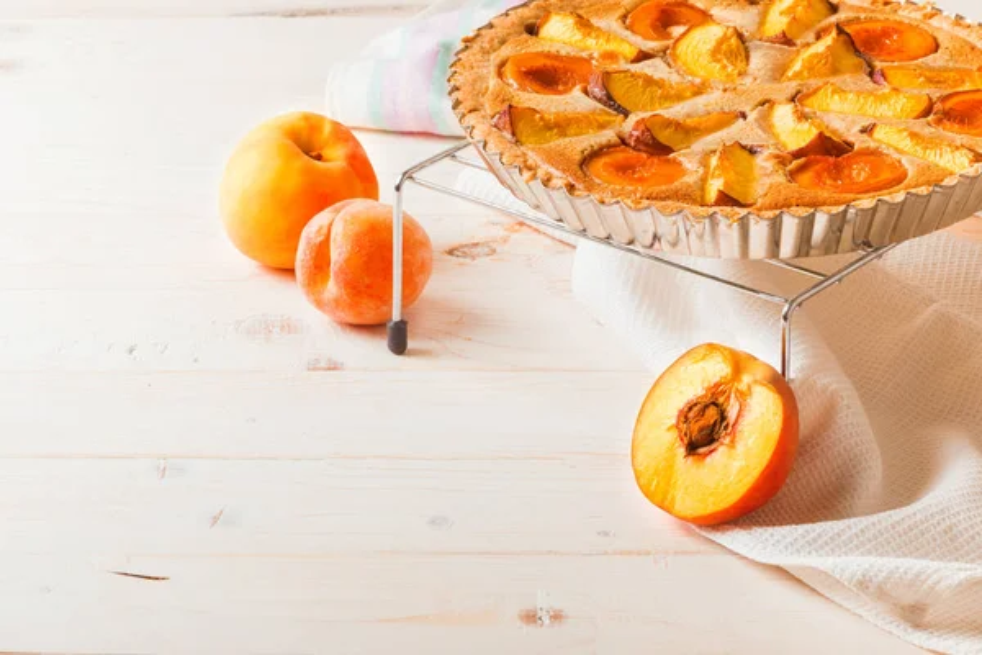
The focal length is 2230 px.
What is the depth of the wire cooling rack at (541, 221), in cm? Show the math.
Edges: (393, 218), (896, 246)
Real size: about 22.4 cm
Apparent size = sqrt((896 - 393)^2 + (246 - 218)^2) = 504 px
Distance = focal length * real size / apparent size = 2230 * 22.4 / 504 = 99.1 cm
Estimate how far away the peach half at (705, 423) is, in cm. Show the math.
Edges: (712, 343), (712, 526)
Real size: about 7.4 cm
Apparent size = 526 - 343 = 183 px
Distance = focal length * real size / apparent size = 2230 * 7.4 / 183 = 90.2 cm
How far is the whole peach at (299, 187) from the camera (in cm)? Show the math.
Edges: (228, 237), (354, 133)
Real size: about 8.0 cm
Apparent size = sqrt((354 - 228)^2 + (237 - 133)^2) = 163 px
Distance = focal length * real size / apparent size = 2230 * 8.0 / 163 = 109.4 cm
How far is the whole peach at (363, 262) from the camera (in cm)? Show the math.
Edges: (295, 262), (432, 262)
Real size: about 6.5 cm
Apparent size = 432 - 295 = 137 px
Distance = focal length * real size / apparent size = 2230 * 6.5 / 137 = 105.8 cm
